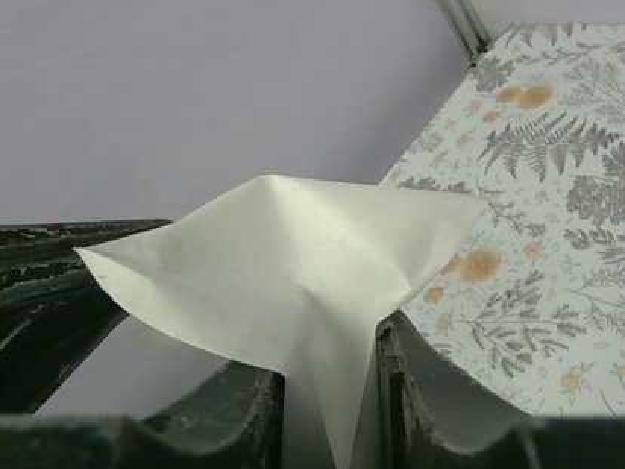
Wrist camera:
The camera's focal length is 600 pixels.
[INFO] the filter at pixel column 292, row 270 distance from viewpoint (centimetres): 15
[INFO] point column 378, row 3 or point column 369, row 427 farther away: point column 378, row 3
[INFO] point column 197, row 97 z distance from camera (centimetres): 68
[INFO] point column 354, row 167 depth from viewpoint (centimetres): 82
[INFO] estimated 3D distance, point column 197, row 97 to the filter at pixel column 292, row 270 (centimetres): 57
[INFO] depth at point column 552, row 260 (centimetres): 53
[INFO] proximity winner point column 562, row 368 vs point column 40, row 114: point column 562, row 368
